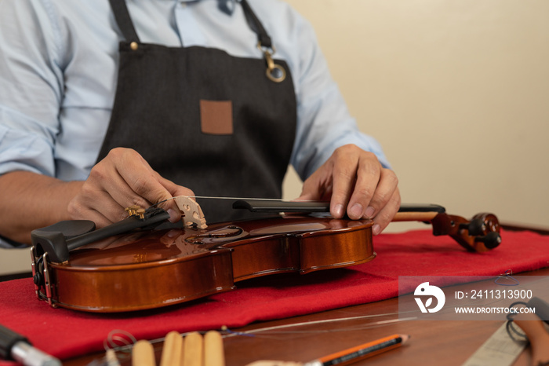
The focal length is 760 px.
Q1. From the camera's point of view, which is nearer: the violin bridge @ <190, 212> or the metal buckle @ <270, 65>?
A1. violin bridge

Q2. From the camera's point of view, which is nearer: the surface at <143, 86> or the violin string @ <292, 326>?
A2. violin string @ <292, 326>

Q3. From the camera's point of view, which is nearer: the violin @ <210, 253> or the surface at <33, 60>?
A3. violin @ <210, 253>

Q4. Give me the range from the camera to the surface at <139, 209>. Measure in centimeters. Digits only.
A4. 83.1

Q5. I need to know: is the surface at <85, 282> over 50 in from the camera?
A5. Nope

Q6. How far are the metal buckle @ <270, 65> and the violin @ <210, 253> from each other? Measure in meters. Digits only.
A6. 0.502

